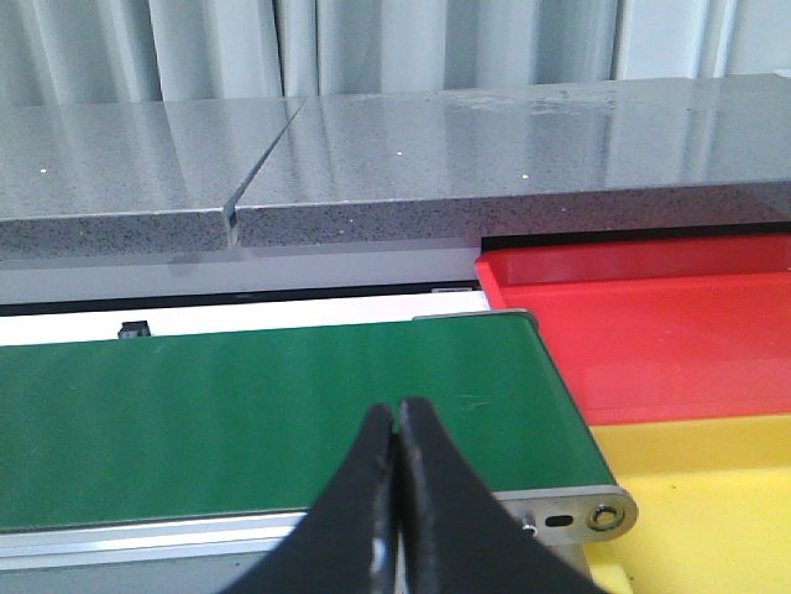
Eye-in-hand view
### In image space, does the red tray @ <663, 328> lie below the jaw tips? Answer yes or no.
No

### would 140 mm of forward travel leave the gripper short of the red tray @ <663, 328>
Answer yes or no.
Yes

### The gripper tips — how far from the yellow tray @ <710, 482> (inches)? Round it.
Approximately 11 in

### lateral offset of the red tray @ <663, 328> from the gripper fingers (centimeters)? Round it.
Right: 21 cm

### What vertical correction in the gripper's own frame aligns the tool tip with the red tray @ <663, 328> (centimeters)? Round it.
Down: 13 cm

